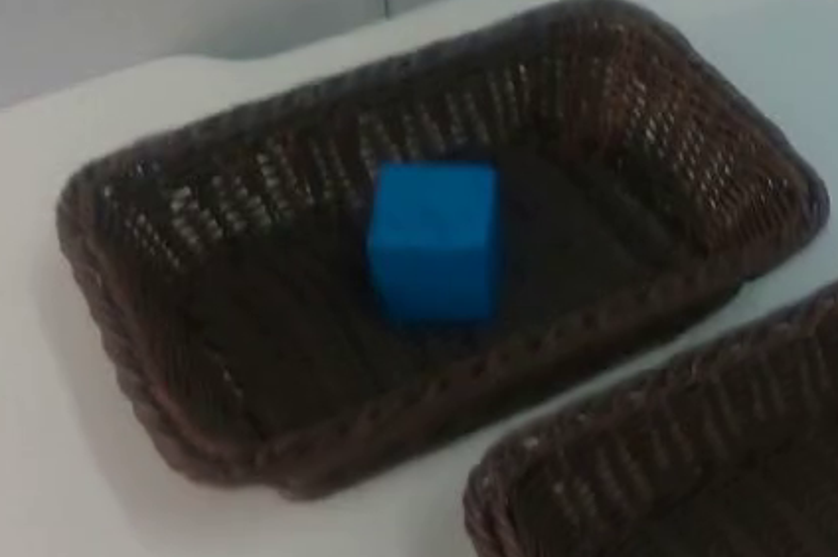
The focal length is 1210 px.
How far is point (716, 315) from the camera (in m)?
0.563
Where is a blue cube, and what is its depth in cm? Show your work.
Position in the image: (433, 241)
Opposite edges: (434, 162), (434, 326)
Apparent size = 326 - 162 = 164 px
True size ≈ 7.1 cm
Distance = focal length * true size / apparent size = 1210 * 7.1 / 164 = 52.4 cm
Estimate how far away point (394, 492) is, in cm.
50.2
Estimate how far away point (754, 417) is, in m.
0.492
